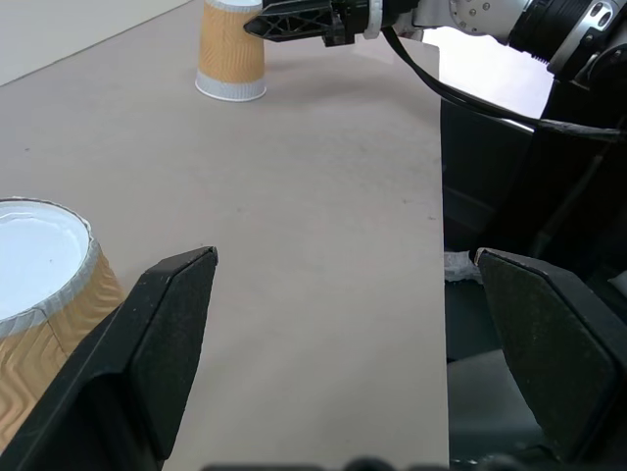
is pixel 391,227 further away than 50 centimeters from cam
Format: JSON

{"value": false}

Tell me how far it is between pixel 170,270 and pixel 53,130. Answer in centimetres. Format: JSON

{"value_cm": 30.3}

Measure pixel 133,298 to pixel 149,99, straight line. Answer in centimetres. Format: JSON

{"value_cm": 34.7}

